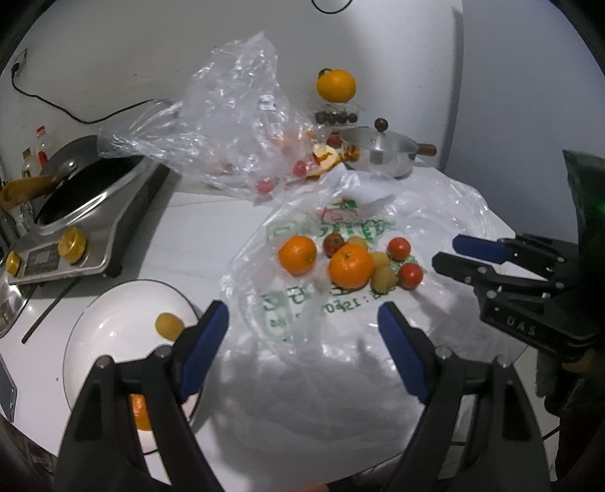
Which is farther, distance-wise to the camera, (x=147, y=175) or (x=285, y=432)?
(x=147, y=175)

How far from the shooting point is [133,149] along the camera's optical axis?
0.307 m

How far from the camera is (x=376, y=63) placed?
527 mm

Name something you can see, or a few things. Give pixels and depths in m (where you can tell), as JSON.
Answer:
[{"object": "flattened printed plastic bag", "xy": [303, 303], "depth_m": 0.222}, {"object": "crumpled clear bag", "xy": [235, 125]}, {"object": "white plate", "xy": [114, 341], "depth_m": 0.169}, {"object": "pan", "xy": [94, 183]}, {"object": "yellow fruit", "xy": [169, 326], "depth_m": 0.170}]

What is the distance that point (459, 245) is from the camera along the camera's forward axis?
17.5 centimetres

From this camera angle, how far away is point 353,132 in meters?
0.433

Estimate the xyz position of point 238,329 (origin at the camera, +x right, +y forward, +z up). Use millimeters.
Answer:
(-58, 199, -78)

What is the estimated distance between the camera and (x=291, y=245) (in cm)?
23.0

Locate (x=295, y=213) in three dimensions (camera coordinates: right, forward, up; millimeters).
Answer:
(-6, 256, 34)

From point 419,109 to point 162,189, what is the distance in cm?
85.8

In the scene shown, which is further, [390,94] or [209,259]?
[390,94]

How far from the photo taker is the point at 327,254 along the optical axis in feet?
0.860

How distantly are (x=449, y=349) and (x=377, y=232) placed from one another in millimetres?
242

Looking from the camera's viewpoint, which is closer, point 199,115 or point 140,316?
point 140,316

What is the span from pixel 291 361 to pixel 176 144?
391 mm

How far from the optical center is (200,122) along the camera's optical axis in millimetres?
276

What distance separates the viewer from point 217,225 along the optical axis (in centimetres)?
32.4

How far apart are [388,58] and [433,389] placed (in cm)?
82.3
